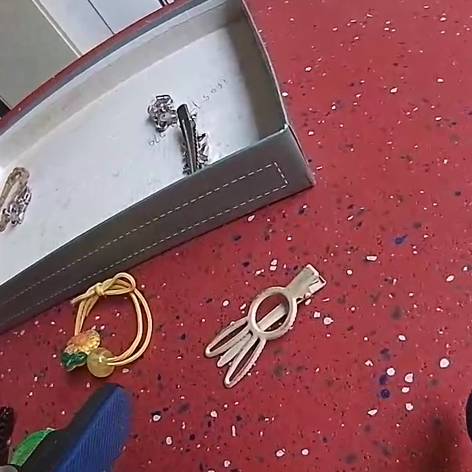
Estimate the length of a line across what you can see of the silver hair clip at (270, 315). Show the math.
Real size ≈ 5.3 cm
Edges: (220, 366), (316, 270)
Size in pixels = sqrt((316 - 220)^2 + (366 - 270)^2) = 136 px
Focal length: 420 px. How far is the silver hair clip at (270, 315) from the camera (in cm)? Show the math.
Depth = focal length * real size / size in pixels = 420 * 5.3 / 136 = 16.4 cm
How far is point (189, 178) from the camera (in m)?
0.162
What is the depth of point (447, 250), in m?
0.151
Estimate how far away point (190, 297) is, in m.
0.181
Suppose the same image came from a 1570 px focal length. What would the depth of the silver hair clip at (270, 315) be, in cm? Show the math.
Depth = focal length * real size / size in pixels = 1570 * 5.3 / 136 = 61.2 cm
